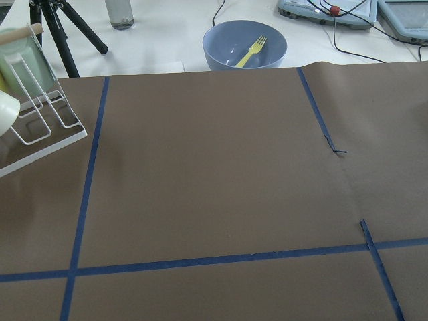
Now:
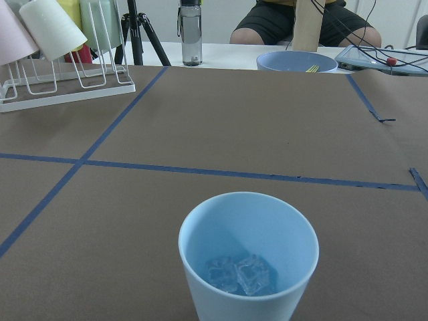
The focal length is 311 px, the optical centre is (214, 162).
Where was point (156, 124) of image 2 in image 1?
[128, 193]
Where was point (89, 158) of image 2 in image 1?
[78, 264]
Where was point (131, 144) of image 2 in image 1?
[113, 234]
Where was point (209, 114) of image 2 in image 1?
[177, 165]
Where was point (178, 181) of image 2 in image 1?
[173, 282]
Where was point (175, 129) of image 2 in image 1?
[149, 199]
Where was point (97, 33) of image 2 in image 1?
[24, 84]
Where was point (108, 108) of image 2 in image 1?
[67, 174]
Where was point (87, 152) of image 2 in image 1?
[73, 256]
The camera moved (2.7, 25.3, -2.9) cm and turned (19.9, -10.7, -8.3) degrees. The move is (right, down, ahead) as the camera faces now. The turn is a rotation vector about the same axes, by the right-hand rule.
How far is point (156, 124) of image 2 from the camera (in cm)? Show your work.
Same point in image 1: (128, 193)
Lens distortion: small
Corrected for the turn = (128, 193) rotated by (-19.9, 10.7, 8.3) degrees = (171, 298)
Shift in y = 298 - 124 = 174 px
Pixels from centre = 298 - 162 = 136 px
Depth = (focal length * move down - pixels from centre * move ahead) / shift = (311 * 25.3 - 136 * (-2.9)) / 174 = (7868.3 - (-394.4)) / 174 = 8262.7 / 174 = 47.5 cm
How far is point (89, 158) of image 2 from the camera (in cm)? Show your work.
Same point in image 1: (78, 264)
Lens distortion: small
Corrected for the turn = (78, 264) rotated by (-19.9, 10.7, 8.3) degrees = (102, 370)
Shift in y = 370 - 158 = 212 px
Pixels from centre = 370 - 162 = 208 px
Depth = (focal length * move down - pixels from centre * move ahead) / shift = (311 * 25.3 - 208 * (-2.9)) / 212 = (7868.3 - (-603.2)) / 212 = 8471.5 / 212 = 40.0 cm
